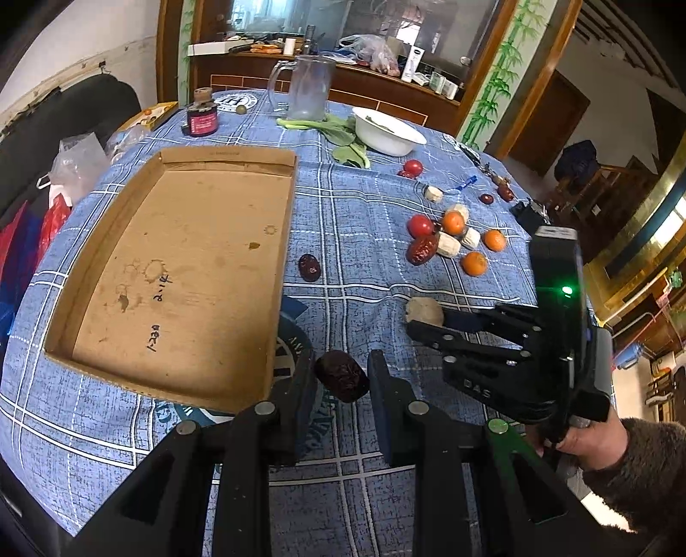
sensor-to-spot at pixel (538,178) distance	136 inches
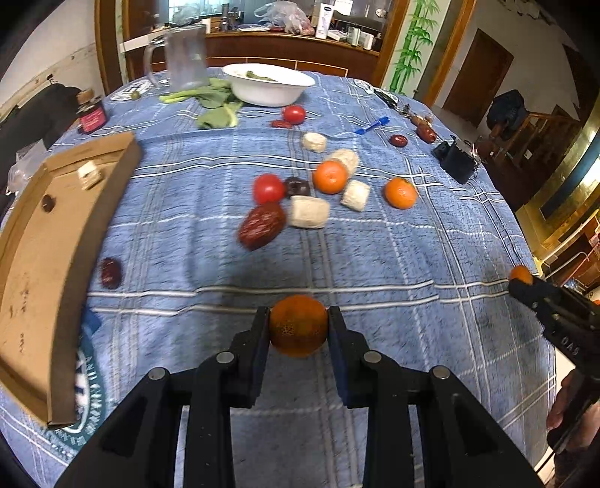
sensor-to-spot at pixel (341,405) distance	5 inches
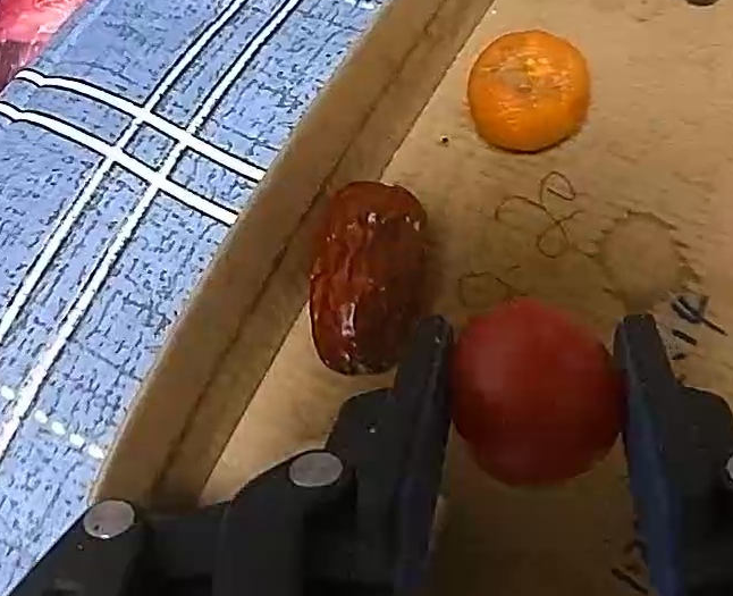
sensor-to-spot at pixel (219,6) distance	8 inches
